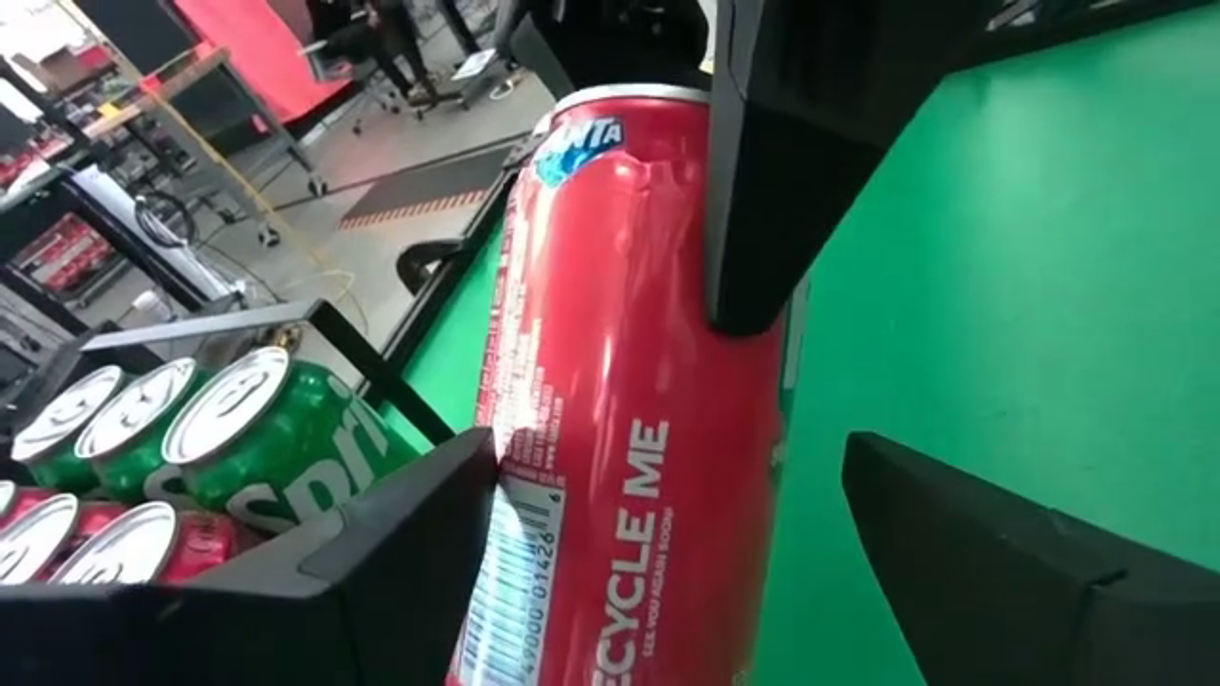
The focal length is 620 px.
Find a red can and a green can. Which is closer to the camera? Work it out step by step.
Red can: at (630, 401), depth ≈ 10.2 cm
Green can: at (281, 444), depth ≈ 21.3 cm
Compare the depths: 10.2 < 21.3
Closer to the camera: red can
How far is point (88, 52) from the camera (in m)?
3.67
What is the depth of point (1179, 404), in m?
0.25
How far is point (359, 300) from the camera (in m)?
2.67
